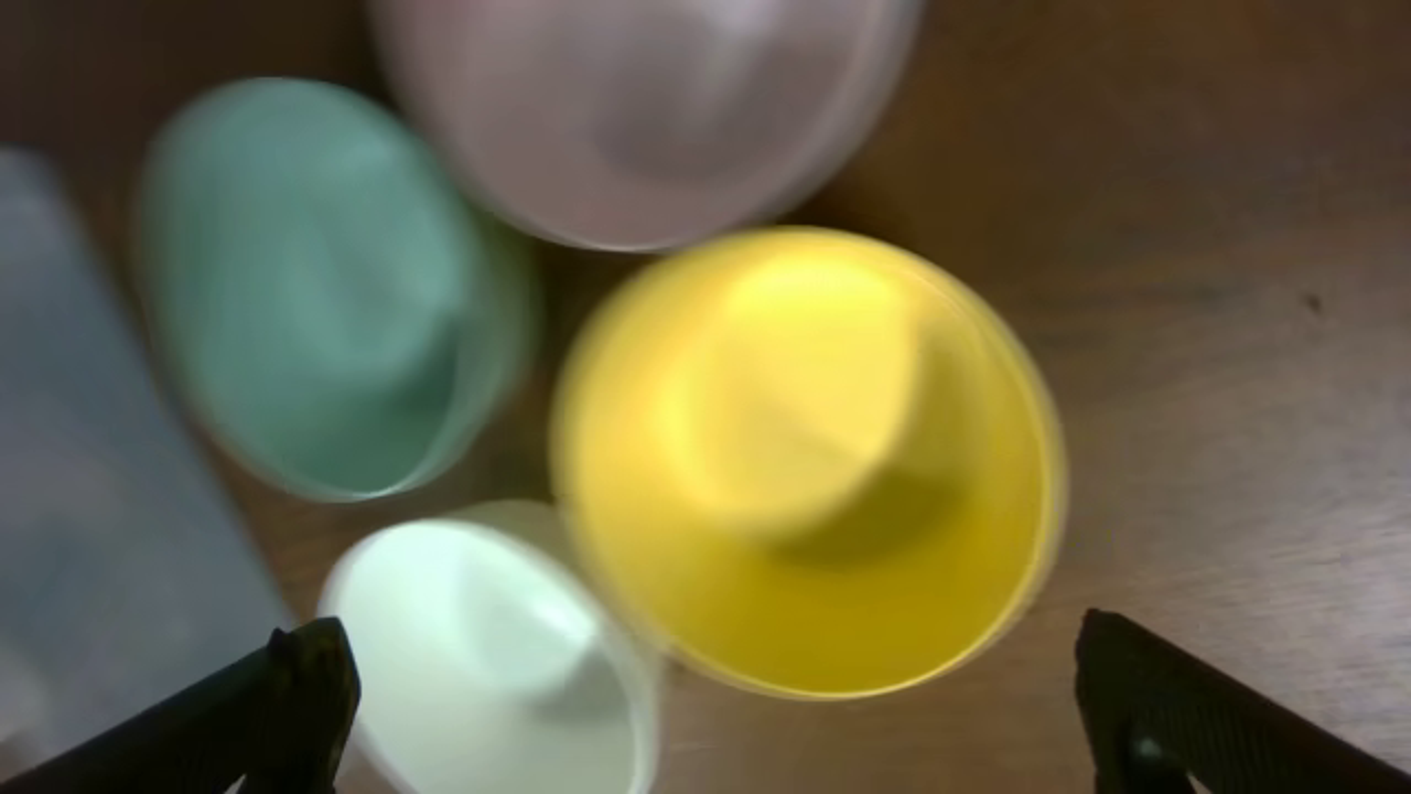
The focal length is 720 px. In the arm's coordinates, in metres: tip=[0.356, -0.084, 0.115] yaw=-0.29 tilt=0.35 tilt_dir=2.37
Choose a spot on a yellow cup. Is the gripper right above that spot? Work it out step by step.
Yellow cup: at (810, 470)
Spot straight below the gripper: (832, 405)
Error right in the image ≈ -0.005 m
Error up in the image ≈ -0.020 m
Image right, in the arm's axes = (cos(yaw), sin(yaw)) = (cos(-0.29), sin(-0.29)) = (0.958, -0.286)
Image up, in the arm's axes = (-sin(yaw), cos(yaw)) = (0.286, 0.958)
Move = error right · image right + error up · image up = -0.005 · (0.958, -0.286) + (-0.020) · (0.286, 0.958) = (-0.011, -0.018) m
Goal = tip + move = (0.356, -0.084) + (-0.011, -0.018) = (0.345, -0.102) m
Length of the move = √((-0.011)² + (-0.018)²) = 0.021 m
Lined up (within 0.02 m)? 0.021 ≥ 0.02, so no
